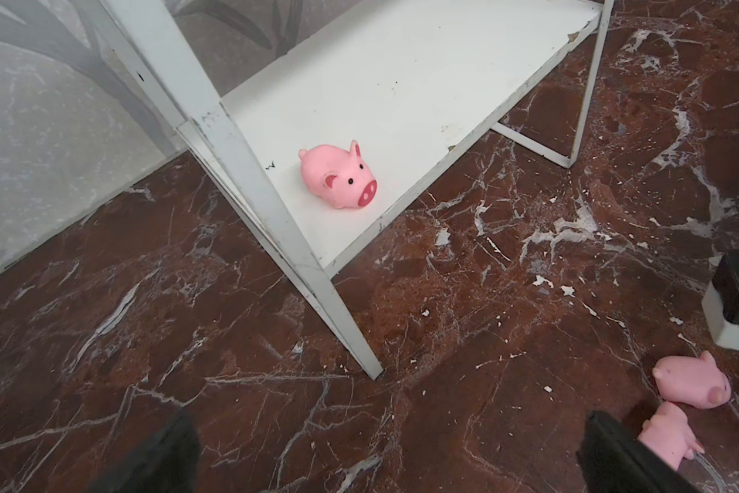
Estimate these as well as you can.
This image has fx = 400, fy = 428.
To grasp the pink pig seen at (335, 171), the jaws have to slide left.
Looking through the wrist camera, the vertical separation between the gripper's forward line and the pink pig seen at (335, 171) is 0.5 centimetres up.
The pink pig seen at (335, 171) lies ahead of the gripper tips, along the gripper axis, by 14.9 centimetres.
